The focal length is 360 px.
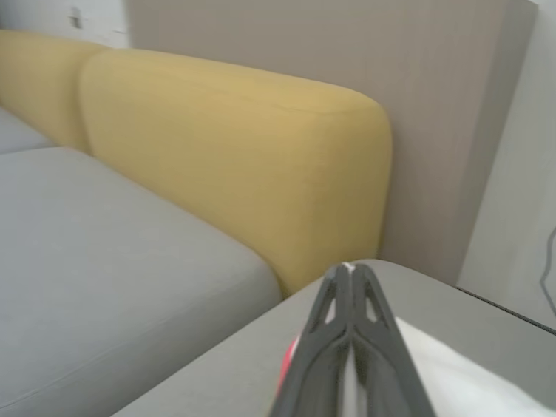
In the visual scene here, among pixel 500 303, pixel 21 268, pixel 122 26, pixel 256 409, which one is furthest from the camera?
pixel 122 26

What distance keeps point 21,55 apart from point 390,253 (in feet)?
5.974

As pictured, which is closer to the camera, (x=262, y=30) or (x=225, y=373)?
(x=225, y=373)

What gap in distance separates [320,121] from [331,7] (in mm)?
407

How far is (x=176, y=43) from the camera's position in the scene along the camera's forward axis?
150.4 cm

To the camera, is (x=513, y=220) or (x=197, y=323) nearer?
(x=197, y=323)

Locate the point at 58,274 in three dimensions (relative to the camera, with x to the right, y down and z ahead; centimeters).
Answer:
(-39.4, 12.3, 72.2)

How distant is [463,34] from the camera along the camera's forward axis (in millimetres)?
715

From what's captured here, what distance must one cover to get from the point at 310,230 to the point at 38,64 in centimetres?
146.8

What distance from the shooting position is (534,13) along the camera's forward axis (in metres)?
0.767

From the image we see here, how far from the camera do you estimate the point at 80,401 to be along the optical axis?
1.822 feet

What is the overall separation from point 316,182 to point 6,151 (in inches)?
48.25

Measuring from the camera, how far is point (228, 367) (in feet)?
1.640

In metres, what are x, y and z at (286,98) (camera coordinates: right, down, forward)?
(0.020, -0.226, 0.783)

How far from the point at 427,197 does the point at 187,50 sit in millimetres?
1057

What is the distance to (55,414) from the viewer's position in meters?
0.535

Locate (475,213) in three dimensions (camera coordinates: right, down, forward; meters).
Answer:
(0.565, 0.009, 0.968)

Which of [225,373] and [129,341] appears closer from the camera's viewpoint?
[225,373]

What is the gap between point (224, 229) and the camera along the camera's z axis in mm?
976

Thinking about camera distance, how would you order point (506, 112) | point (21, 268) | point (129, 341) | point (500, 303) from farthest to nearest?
point (500, 303) → point (506, 112) → point (21, 268) → point (129, 341)

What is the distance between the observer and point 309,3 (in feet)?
3.259

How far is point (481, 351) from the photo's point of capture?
1.624 feet

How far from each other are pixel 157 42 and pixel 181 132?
2.491ft
